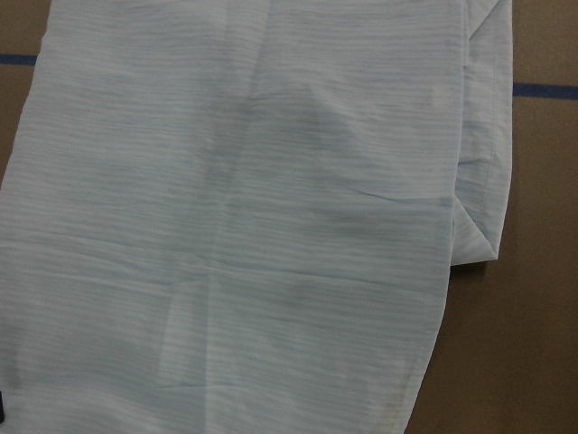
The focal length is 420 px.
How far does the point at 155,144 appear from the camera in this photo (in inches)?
12.71

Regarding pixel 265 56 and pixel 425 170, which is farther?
pixel 265 56

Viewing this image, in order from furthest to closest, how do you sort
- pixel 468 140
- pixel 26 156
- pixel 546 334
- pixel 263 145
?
pixel 26 156, pixel 263 145, pixel 468 140, pixel 546 334

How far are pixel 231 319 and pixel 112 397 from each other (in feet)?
0.321

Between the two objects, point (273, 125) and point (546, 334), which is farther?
point (273, 125)

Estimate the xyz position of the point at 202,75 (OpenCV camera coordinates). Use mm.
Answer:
(-69, -110, 329)

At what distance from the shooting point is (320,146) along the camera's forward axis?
296 millimetres

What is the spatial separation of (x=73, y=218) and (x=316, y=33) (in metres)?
0.236

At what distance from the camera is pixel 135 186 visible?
31.9cm

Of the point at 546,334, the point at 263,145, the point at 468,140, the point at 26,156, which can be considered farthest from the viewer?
the point at 26,156

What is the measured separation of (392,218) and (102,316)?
0.709 feet

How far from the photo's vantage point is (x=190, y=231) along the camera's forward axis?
0.996ft

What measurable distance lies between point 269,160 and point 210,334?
128 millimetres

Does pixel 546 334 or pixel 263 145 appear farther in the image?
pixel 263 145

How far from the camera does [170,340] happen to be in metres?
0.287

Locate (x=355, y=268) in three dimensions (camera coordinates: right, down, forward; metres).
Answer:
(0.043, 0.034, 0.274)

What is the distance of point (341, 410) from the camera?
10.16 inches

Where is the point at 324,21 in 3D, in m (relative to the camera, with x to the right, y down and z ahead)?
(0.027, -0.150, 0.322)

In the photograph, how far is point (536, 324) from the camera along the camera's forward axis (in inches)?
9.86

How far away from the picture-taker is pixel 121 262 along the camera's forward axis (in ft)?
1.013

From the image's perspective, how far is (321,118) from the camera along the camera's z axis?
0.980 feet

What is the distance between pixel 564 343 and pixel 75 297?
0.327 meters

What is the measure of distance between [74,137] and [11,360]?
6.91 inches
